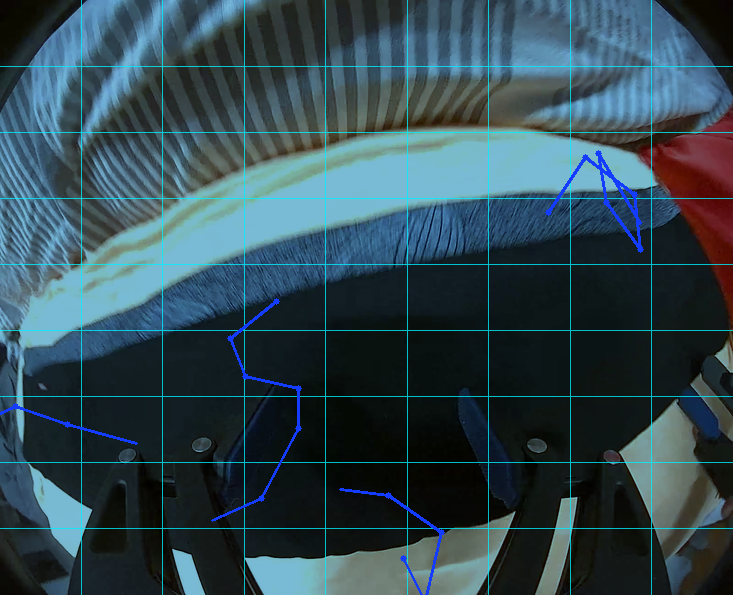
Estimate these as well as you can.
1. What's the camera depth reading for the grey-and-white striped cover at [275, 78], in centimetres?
about 7.9 centimeters
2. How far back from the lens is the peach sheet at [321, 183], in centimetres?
about 15.0 centimeters
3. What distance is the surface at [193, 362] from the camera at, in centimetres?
about 15.0 centimeters
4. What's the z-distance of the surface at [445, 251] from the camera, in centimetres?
about 14.4 centimeters
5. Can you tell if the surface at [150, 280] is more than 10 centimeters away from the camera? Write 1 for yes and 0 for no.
1
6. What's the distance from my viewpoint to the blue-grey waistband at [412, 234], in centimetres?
about 14.6 centimeters
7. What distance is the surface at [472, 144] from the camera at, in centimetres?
about 13.6 centimeters
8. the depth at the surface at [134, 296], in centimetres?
about 17.3 centimeters
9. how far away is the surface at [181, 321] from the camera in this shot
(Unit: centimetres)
about 16.2 centimeters
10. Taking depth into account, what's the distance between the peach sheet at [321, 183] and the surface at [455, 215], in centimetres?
about 7.8 centimeters
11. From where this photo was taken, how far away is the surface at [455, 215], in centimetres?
about 14.3 centimeters
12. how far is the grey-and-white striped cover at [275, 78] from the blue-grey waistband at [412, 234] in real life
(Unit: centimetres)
about 10.4 centimeters
